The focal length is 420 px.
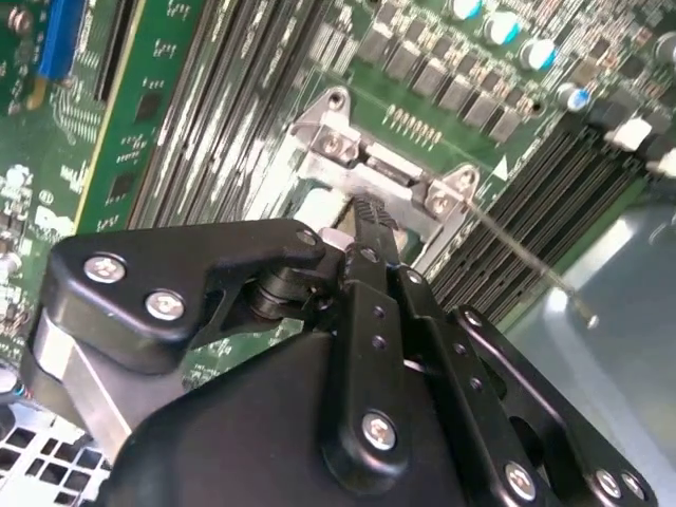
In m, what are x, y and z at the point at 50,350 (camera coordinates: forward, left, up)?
(0.070, 0.048, -0.017)

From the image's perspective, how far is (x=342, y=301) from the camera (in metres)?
0.096

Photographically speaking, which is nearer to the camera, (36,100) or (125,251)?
(125,251)

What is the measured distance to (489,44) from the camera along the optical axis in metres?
0.134

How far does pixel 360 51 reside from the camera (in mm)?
135

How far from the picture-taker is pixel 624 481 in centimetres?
8.2

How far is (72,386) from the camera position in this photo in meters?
0.068

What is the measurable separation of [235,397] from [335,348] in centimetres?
2.4

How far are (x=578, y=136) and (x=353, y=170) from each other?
0.076 m

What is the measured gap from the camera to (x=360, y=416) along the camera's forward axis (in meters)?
0.063

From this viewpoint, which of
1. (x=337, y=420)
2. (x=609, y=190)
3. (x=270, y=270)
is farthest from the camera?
(x=609, y=190)

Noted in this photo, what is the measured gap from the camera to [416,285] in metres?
0.125

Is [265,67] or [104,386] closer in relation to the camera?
[104,386]

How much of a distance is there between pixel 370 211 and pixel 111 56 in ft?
0.320

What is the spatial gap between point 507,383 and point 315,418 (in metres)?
0.058

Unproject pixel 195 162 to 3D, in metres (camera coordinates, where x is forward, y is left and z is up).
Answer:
(0.154, 0.052, 0.033)

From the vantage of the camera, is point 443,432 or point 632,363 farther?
point 632,363

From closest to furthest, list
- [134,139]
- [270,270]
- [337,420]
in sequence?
[337,420] → [270,270] → [134,139]

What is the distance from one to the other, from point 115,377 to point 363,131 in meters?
0.114

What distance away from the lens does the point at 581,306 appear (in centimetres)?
16.8

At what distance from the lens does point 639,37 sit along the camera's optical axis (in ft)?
0.436

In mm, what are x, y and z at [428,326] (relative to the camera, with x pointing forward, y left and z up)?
(99, -22, -18)

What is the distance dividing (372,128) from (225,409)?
0.114 m
